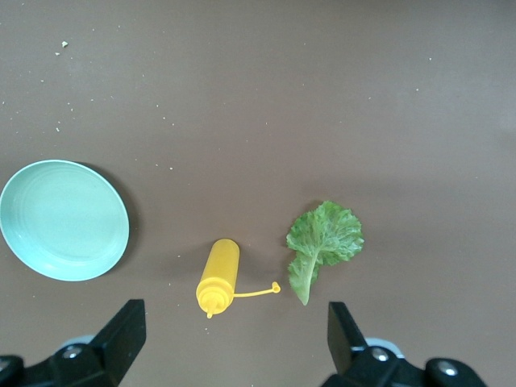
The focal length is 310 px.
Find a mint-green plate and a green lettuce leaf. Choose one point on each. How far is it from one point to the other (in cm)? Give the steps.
Mint-green plate: pixel (65, 219), depth ≈ 50.2 cm
Green lettuce leaf: pixel (325, 235), depth ≈ 50.1 cm
Gap across the image ≈ 42.1 cm
Depth gap = 50.2 - 50.1 = 0.1 cm
Distance = √(gap across the image² + depth gap²) = √(42.1² + 0.1²) = 42.1 cm
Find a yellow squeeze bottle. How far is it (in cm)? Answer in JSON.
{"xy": [215, 294], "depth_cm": 37.5}
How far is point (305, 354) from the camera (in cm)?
57.9
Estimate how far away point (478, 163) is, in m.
0.498
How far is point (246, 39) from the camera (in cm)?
44.8
